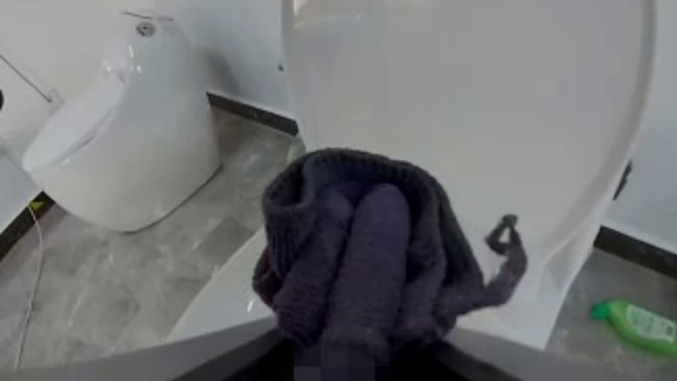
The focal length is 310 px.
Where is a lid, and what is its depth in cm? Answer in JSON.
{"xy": [471, 1], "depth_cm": 22.4}
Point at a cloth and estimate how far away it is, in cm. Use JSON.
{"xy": [369, 271], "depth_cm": 8.6}
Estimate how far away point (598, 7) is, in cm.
16.5
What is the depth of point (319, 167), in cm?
10.5
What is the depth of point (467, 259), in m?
0.10
